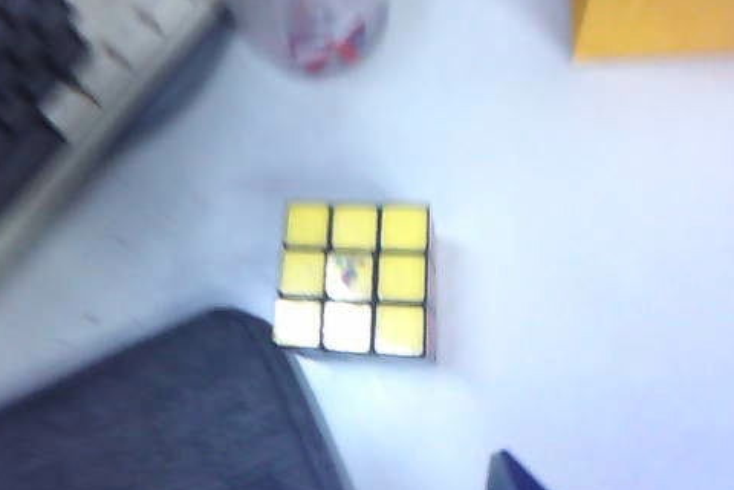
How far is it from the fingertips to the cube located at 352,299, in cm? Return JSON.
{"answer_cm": 17.0}
